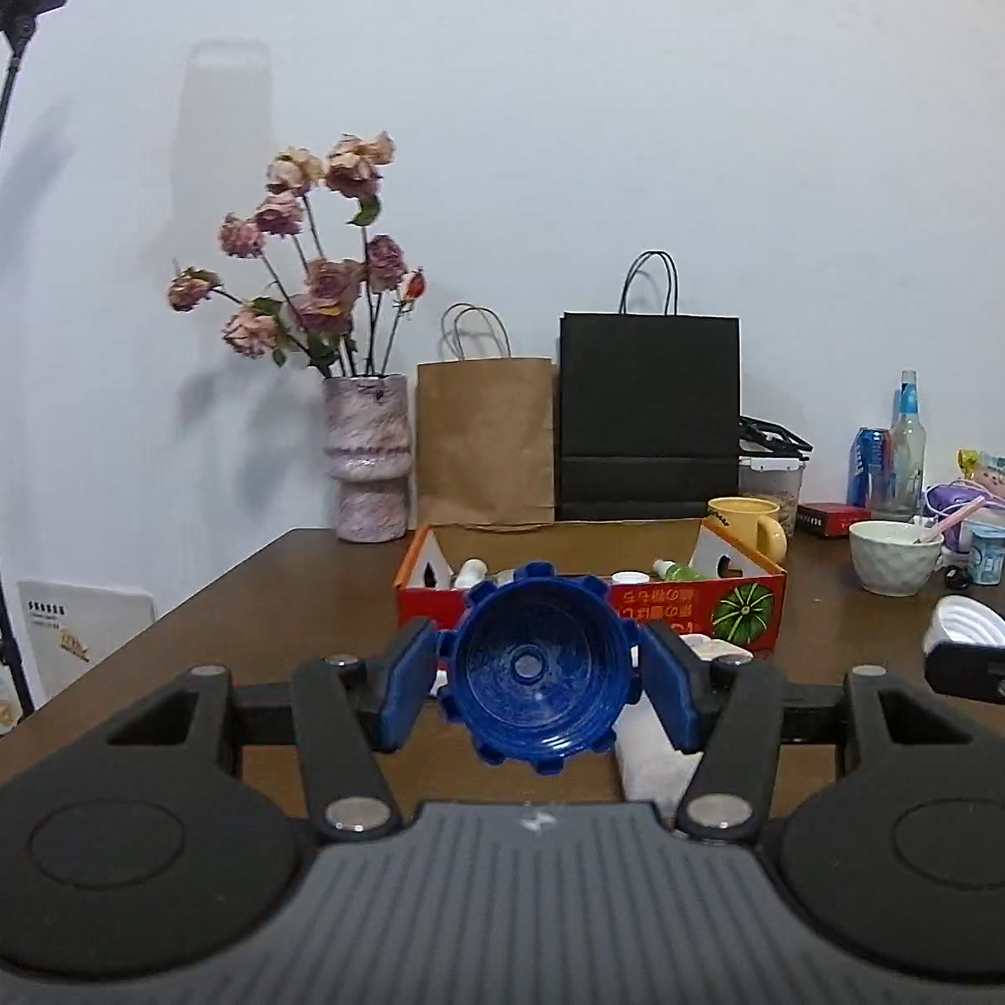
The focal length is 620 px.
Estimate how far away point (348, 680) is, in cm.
10.3
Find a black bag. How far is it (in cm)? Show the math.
Pixel: (647, 386)
Edges: (559, 385), (739, 387)
Apparent size = √((739 - 559)² + (387 - 385)²) = 180 px
Physical size ≈ 25.6 cm
Depth = focal length × physical size / apparent size = 620 × 25.6 / 180 = 88.2 cm
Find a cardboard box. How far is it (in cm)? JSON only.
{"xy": [739, 607], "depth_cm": 50.1}
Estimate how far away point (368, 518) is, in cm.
87.7
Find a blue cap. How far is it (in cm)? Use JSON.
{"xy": [541, 678], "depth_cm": 15.3}
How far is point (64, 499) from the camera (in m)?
0.988
